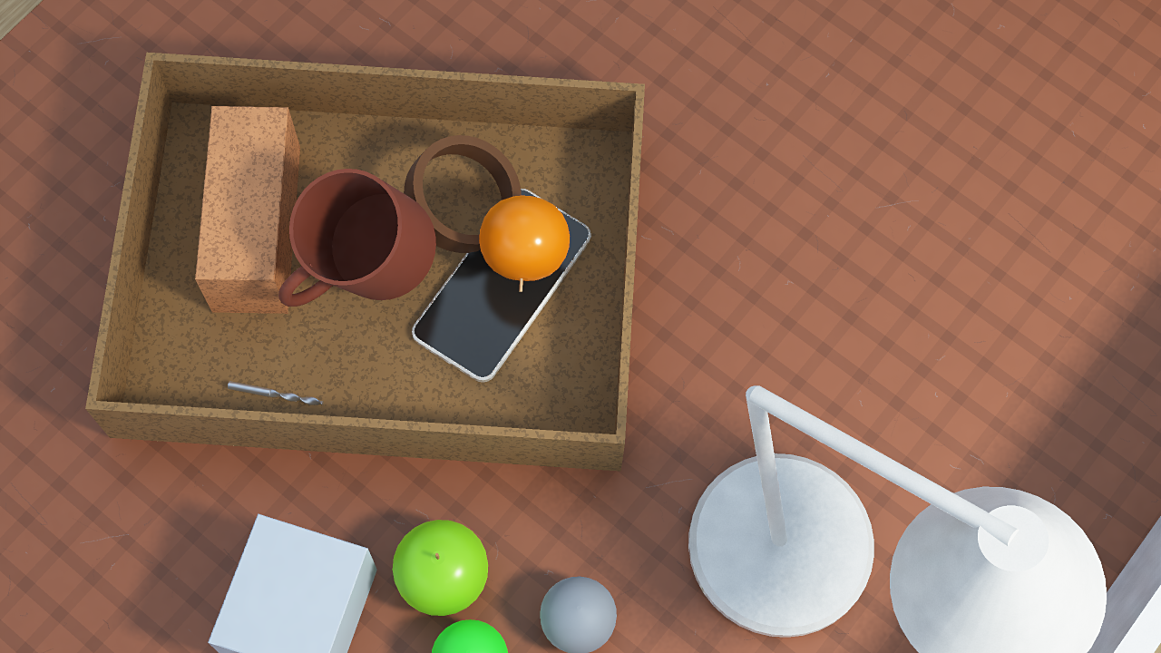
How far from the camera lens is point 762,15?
148.1cm

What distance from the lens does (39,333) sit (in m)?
1.368

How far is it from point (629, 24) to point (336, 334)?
0.371m

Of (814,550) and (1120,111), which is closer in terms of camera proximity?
(814,550)

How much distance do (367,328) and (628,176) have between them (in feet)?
0.820

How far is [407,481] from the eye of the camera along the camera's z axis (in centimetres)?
133.1

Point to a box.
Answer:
[248, 209]

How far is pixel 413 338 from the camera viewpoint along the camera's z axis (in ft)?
4.491

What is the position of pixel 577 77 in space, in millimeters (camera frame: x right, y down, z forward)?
(-3, -212, 1457)

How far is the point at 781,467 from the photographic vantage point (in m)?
1.321

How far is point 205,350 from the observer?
4.470 ft

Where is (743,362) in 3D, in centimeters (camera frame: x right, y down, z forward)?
(13.0, 2.9, 137.0)

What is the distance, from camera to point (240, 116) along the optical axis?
1354mm

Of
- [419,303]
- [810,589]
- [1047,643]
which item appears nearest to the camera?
[1047,643]

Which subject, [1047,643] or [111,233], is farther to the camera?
[111,233]

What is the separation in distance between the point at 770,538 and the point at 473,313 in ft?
0.966

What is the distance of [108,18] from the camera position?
1469mm

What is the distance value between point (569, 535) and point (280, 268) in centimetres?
30.5
